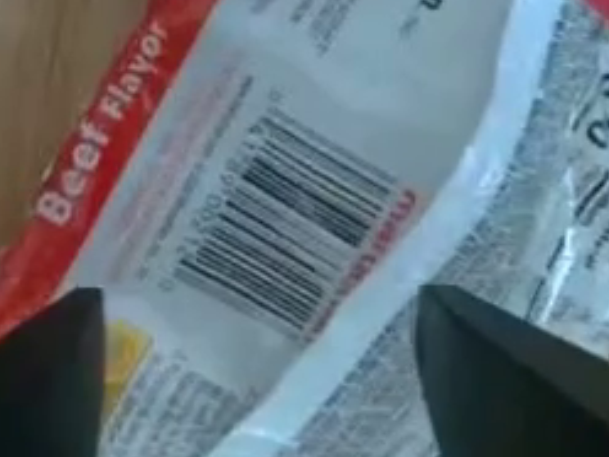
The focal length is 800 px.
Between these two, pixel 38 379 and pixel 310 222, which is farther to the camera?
pixel 310 222

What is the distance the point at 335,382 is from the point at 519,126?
48 mm

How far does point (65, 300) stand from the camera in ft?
0.317

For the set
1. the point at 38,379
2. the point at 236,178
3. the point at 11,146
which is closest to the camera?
the point at 38,379

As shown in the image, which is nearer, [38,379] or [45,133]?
[38,379]

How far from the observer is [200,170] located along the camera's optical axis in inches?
4.56

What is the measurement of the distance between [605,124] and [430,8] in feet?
0.117

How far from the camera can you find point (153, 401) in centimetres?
12.4

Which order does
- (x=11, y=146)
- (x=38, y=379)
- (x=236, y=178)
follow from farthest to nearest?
1. (x=11, y=146)
2. (x=236, y=178)
3. (x=38, y=379)

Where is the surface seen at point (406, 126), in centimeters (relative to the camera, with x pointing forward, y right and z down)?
(11.8, 1.4, -1.5)

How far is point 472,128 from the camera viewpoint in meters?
0.120

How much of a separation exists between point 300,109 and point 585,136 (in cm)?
4.6

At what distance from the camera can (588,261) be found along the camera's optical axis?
135mm

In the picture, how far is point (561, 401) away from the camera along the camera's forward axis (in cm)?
7.7

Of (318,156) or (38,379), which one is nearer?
(38,379)

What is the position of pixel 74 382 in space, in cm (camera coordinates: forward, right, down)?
(8.4, -2.5, 1.6)

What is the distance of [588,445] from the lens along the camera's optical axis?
7.3cm

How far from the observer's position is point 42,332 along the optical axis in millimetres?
86

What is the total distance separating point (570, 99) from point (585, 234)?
2.2 cm

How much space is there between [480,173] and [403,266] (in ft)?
0.058

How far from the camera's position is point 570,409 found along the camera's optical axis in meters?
0.076

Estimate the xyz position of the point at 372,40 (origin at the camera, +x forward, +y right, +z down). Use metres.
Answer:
(0.115, 0.009, -0.027)
